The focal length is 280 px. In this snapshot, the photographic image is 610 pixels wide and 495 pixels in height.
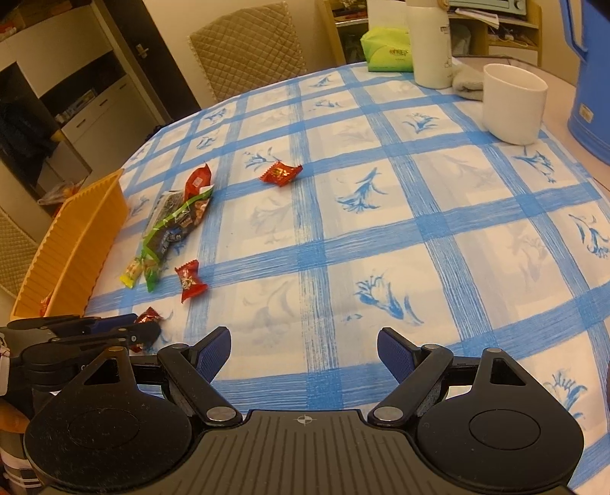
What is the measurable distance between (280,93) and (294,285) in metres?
0.449

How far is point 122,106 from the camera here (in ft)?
6.864

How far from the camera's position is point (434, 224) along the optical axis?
0.762ft

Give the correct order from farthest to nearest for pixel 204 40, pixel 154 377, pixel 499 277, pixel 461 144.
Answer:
pixel 204 40
pixel 461 144
pixel 499 277
pixel 154 377

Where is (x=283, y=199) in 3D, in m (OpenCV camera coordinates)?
(-0.023, -0.069, 0.303)

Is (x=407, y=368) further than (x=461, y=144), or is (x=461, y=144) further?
(x=461, y=144)

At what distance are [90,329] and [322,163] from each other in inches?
12.05

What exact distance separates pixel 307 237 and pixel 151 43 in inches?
130.91

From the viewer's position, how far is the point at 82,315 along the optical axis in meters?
0.303

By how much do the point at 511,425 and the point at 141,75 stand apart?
11.608 ft

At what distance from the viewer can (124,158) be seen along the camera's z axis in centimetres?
216.5

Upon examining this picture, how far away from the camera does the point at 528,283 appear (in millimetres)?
175

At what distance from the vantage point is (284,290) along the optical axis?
239 mm

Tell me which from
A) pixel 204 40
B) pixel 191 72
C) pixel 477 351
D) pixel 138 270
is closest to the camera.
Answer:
pixel 477 351

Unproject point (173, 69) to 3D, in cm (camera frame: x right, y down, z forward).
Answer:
(-141.4, -209.8, 230.7)

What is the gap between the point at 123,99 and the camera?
2.091 meters

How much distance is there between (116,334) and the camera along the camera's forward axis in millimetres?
188

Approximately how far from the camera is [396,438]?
0.048 meters

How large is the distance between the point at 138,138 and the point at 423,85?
2922 mm

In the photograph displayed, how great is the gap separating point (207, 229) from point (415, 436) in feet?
1.005

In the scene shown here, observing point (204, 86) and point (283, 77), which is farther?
point (204, 86)

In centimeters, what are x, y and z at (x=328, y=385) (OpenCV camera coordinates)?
(1.7, 8.5, 18.5)

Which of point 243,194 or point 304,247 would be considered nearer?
point 304,247
